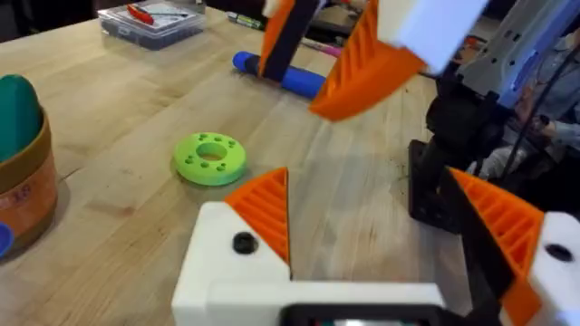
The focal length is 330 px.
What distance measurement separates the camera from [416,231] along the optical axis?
413 millimetres

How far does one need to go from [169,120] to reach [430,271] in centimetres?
39.6

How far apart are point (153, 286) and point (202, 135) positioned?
211 millimetres

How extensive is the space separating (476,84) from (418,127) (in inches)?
10.26

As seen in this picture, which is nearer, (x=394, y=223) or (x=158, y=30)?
(x=394, y=223)

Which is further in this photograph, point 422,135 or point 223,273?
point 422,135

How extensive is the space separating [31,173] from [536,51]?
1.619 feet

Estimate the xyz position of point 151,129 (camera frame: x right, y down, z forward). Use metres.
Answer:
(-0.187, -0.050, 0.455)

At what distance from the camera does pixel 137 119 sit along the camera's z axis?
469 millimetres

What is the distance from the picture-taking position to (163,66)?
612 millimetres

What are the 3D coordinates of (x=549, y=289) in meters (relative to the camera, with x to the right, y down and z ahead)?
(0.076, 0.036, 0.096)

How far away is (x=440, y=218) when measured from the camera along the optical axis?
42.4cm

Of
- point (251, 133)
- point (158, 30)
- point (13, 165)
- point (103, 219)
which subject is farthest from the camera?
point (158, 30)

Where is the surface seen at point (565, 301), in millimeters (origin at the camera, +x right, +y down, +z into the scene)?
(78, 38, 92)

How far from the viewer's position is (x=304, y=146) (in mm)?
508

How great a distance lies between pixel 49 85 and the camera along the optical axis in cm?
48.5

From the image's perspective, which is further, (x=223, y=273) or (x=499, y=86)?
(x=499, y=86)

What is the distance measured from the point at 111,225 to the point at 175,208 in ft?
0.206

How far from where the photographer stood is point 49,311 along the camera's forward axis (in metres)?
0.252

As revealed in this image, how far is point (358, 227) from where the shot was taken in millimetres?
396

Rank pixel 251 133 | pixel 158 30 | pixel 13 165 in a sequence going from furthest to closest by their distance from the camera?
pixel 158 30
pixel 251 133
pixel 13 165

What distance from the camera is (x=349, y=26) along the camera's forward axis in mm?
1379

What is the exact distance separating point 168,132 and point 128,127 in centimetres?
5.2
